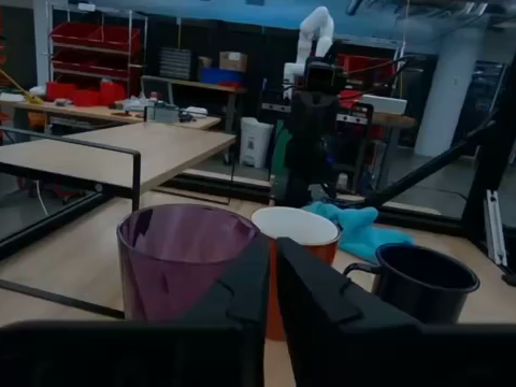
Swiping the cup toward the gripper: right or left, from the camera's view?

left

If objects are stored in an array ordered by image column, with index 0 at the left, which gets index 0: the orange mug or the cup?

the orange mug

